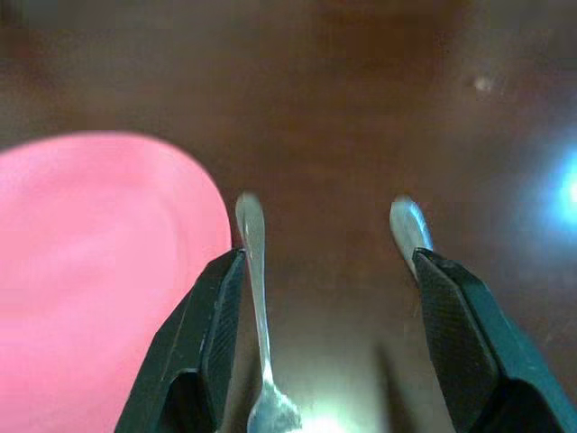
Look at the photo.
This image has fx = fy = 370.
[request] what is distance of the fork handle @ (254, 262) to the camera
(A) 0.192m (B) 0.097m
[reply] (A)
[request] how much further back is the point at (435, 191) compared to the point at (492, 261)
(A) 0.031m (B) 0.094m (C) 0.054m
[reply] (A)
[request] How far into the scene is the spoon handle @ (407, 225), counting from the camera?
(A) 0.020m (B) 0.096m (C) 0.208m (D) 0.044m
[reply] (C)
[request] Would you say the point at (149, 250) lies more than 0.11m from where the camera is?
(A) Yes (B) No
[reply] (A)
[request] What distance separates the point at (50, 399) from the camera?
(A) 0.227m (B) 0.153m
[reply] (B)
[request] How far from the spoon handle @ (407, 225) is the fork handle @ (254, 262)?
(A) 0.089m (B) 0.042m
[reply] (A)
